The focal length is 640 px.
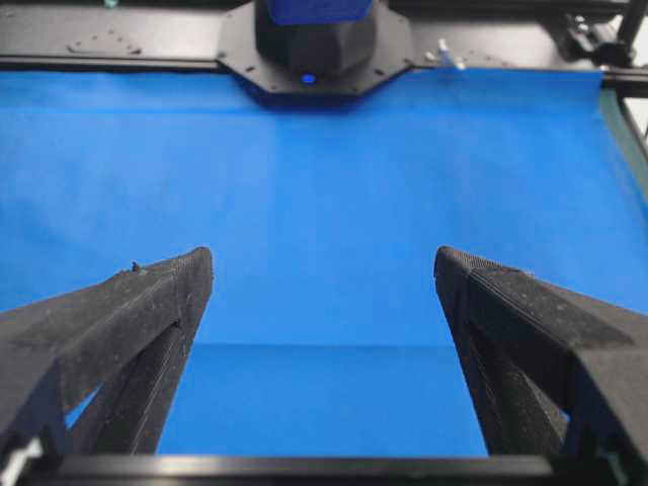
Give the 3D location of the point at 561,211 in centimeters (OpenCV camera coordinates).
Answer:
(21.0, -2.4, 54.4)

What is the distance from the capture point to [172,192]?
0.545 metres

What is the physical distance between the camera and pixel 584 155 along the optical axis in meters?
0.593

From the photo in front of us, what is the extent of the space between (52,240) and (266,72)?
0.258 metres

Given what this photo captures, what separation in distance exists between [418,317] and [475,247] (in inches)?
3.41

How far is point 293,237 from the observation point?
515 millimetres

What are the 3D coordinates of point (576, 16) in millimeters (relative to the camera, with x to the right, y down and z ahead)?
(316, -267, 769)

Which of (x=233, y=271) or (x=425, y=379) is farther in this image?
(x=233, y=271)

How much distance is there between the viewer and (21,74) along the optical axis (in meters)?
0.647

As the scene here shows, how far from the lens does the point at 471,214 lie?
53.8cm

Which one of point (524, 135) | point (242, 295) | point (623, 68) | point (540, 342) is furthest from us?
point (623, 68)

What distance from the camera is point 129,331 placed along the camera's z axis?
0.378 ft

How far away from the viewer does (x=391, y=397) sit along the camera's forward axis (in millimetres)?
424

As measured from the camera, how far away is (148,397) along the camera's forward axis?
0.431 feet

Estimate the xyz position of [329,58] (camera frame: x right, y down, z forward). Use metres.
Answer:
(0.016, -0.173, 0.618)

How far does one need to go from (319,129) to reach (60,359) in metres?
0.528

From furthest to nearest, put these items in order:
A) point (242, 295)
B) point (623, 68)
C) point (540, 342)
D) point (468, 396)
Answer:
point (623, 68), point (242, 295), point (468, 396), point (540, 342)

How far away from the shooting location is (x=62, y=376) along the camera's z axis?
92mm

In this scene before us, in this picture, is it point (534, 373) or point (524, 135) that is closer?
point (534, 373)

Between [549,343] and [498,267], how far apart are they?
0.139 ft

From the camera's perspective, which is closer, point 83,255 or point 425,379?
point 425,379

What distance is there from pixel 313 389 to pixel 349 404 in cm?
2.6

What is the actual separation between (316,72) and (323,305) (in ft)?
0.860
